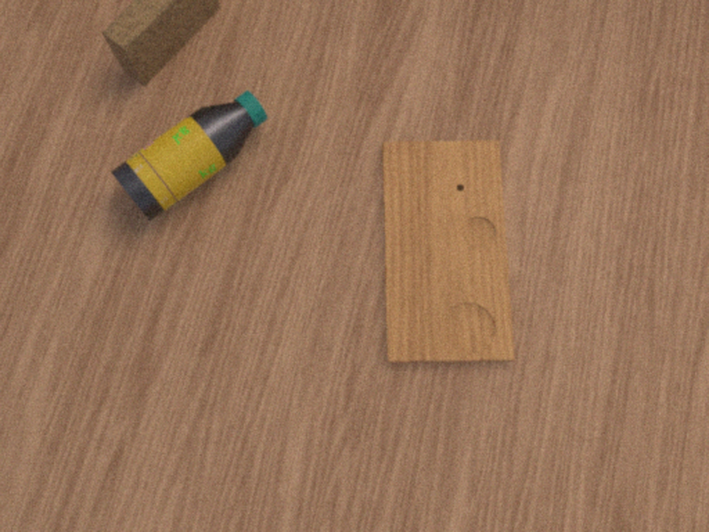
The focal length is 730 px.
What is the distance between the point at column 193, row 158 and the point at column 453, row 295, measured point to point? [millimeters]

241

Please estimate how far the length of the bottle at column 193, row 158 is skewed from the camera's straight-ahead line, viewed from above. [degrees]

51

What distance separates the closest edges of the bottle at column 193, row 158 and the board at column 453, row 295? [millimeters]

102

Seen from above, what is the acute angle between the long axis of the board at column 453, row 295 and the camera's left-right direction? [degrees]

89

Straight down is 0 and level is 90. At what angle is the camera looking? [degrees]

16

